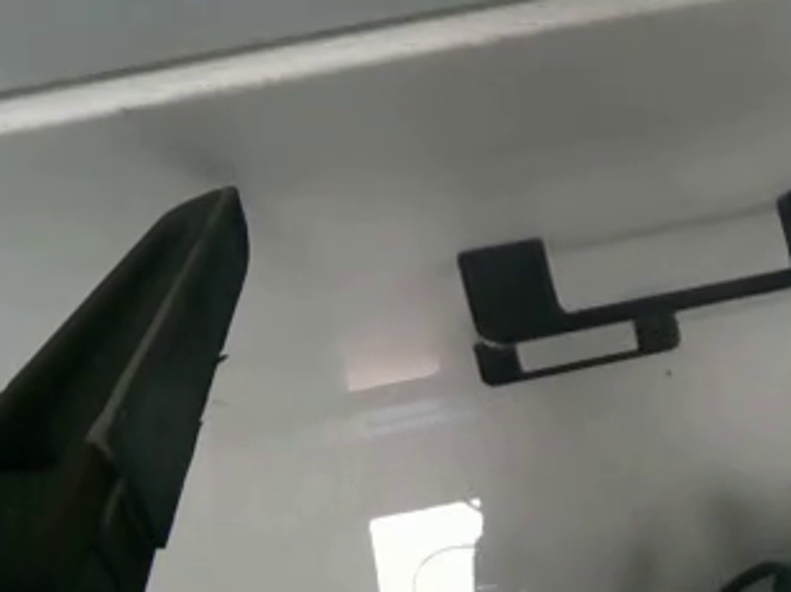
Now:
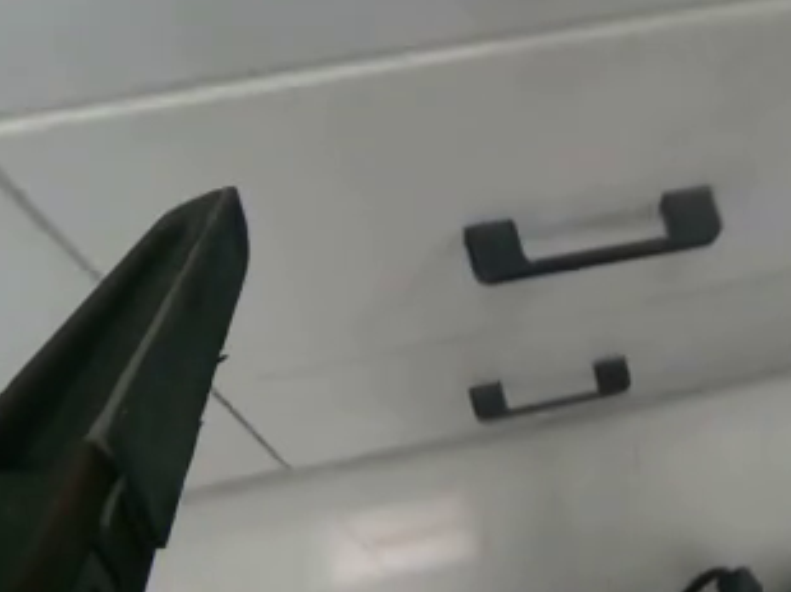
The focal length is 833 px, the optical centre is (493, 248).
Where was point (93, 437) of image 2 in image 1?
on the gripper
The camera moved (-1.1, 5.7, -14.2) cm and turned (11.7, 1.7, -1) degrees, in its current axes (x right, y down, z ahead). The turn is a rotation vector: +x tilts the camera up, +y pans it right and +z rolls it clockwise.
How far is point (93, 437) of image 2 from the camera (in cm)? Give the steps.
Same point in image 1: it moves with the camera, so can't triangulate
Estimated depth ≈ 8.3 cm
